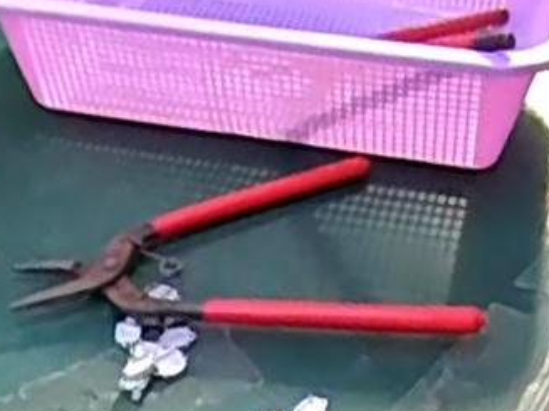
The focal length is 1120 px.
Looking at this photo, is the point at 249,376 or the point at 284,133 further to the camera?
the point at 284,133

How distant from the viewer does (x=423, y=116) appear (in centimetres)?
45.4

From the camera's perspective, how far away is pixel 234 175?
0.483m

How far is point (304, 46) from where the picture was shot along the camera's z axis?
16.76 inches

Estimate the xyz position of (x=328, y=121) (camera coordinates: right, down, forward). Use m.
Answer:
(0.022, -0.035, 0.467)

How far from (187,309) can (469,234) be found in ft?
0.403

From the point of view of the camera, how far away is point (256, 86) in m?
0.458

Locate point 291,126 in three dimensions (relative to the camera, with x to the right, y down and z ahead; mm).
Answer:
(7, -34, 476)

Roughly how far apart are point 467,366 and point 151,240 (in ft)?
0.427

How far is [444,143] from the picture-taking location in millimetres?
467

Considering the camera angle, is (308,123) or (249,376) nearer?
(249,376)

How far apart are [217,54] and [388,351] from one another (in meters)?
0.136

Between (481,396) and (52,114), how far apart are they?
0.236 metres

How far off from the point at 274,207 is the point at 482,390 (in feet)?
0.391

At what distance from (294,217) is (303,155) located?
0.133ft

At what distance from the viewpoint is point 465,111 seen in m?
0.445

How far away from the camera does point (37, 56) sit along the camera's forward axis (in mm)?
476

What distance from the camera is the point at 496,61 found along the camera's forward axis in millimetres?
415

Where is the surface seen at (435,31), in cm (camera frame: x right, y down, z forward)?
(8.2, -8.9, 56.9)

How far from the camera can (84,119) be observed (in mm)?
505
